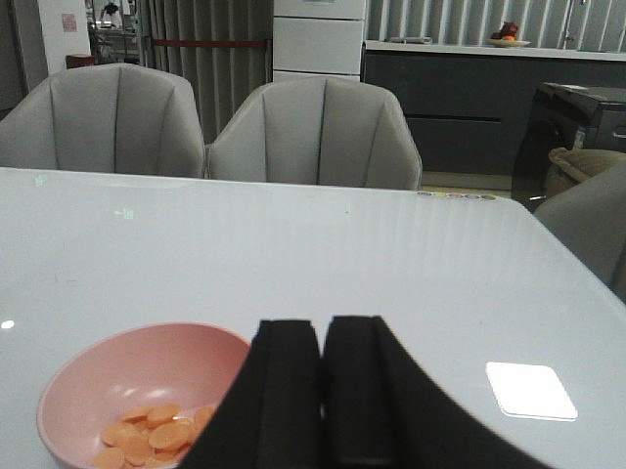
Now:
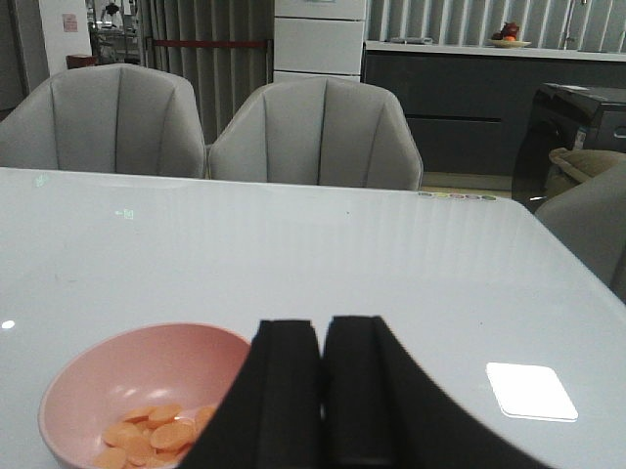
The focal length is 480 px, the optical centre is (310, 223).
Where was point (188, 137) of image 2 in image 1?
[187, 136]
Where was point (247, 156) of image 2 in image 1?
[247, 156]
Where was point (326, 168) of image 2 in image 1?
[325, 168]
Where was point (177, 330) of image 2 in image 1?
[176, 330]
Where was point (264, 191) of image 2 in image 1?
[264, 191]
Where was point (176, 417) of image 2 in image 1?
[175, 417]
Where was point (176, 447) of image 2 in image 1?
[175, 446]
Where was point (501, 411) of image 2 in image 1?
[500, 411]
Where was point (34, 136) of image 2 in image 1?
[33, 135]
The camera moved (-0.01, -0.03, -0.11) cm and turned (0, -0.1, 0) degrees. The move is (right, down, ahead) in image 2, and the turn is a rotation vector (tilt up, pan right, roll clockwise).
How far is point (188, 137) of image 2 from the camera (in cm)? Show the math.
In image 1: (187, 136)
Lens distortion: small
With the camera's turn undone = (187, 136) rotated by (0, 0.1, 0) degrees = (188, 136)
Parallax in y = 136 - 137 = -1 px, too small to triangulate
Estimated depth ~ 110.9 cm
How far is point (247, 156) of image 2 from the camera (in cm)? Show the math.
In image 1: (247, 156)
Lens distortion: small
With the camera's turn undone = (247, 156) rotated by (0, 0.1, 0) degrees = (248, 156)
Parallax in x = 248 - 247 = 1 px, too small to triangulate
Estimated depth ~ 114.3 cm
